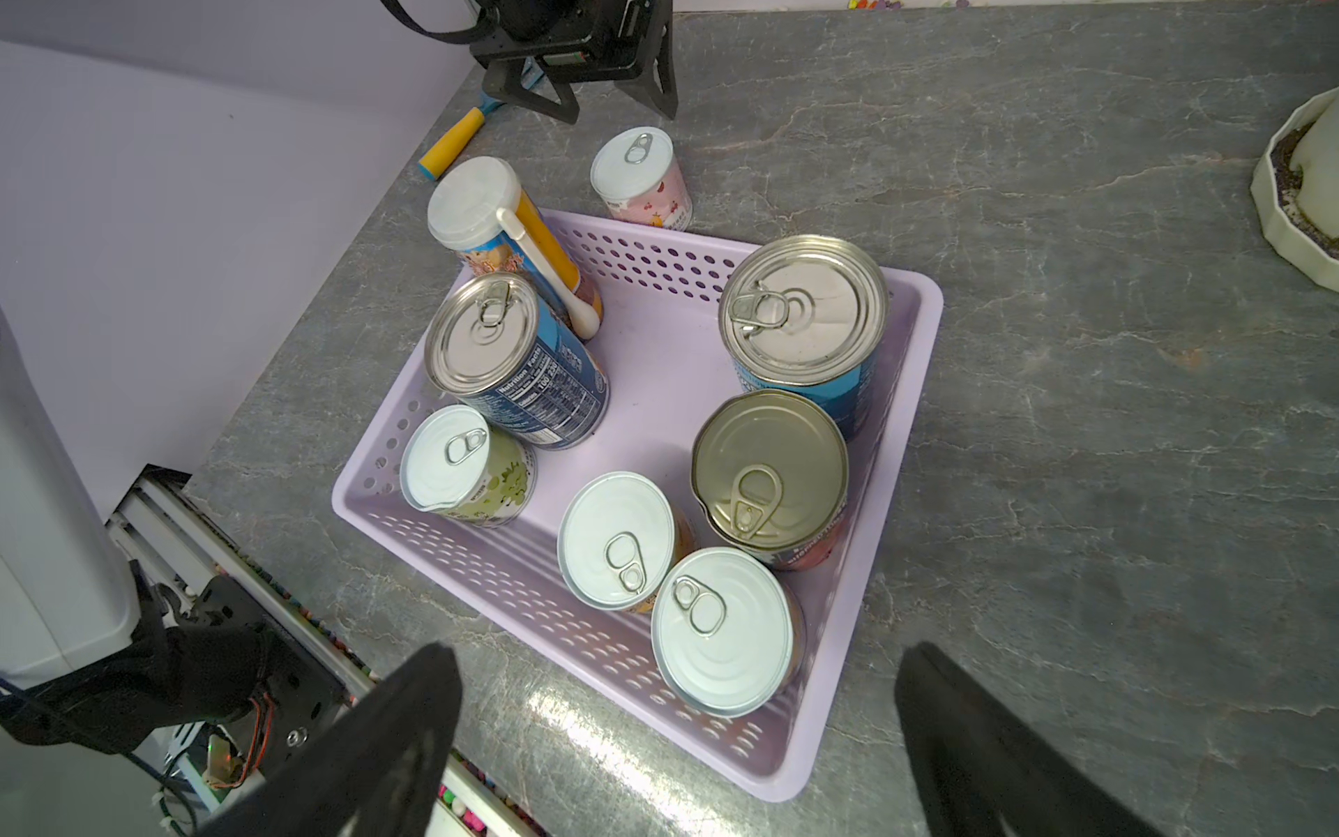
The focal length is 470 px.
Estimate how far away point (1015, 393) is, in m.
0.30
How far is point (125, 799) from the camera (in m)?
0.37
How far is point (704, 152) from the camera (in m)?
0.46
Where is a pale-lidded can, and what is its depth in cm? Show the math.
Pixel: (802, 315)
Endpoints: (718, 315), (878, 345)
Apparent span = √((878 - 718)² + (345 - 315)²) = 163 px
Actual span ≈ 8.1 cm
Depth = focal length · actual span / apparent span = 470 · 8.1 / 163 = 23.4 cm
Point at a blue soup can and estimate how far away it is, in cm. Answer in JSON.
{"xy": [504, 356], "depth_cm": 28.9}
